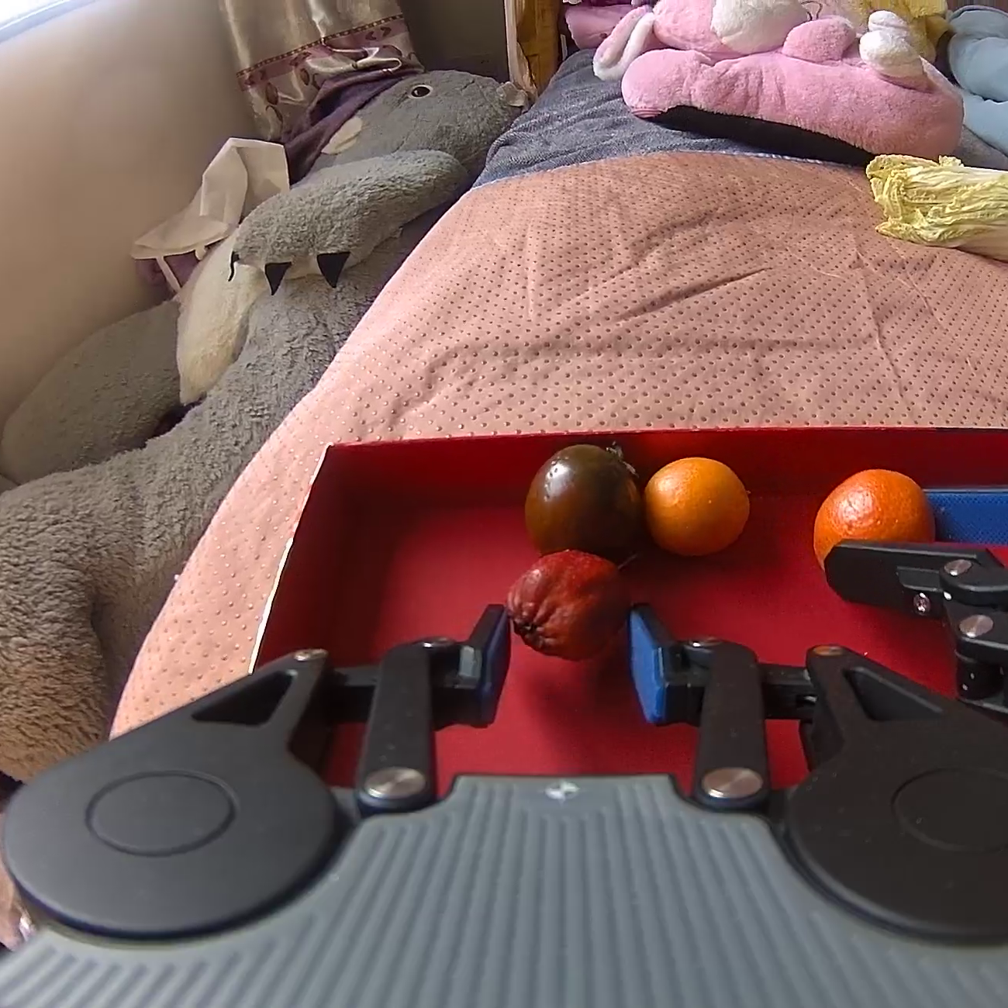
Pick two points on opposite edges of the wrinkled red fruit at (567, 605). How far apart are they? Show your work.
Real span ≈ 2.9 cm
Opposite edges: (558, 657), (577, 550)
Span in pixels = √((577 − 558)² + (657 − 550)²) = 109 px
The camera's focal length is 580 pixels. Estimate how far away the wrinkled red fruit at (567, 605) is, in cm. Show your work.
Distance = focal length × real span ÷ span in pixels = 580 × 2.9 ÷ 109 = 15.4 cm
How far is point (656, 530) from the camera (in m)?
0.185
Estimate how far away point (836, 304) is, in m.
0.299
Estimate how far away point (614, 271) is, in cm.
31.6
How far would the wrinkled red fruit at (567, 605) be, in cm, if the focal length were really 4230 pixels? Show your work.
Distance = focal length × real span ÷ span in pixels = 4230 × 2.9 ÷ 109 = 112.5 cm
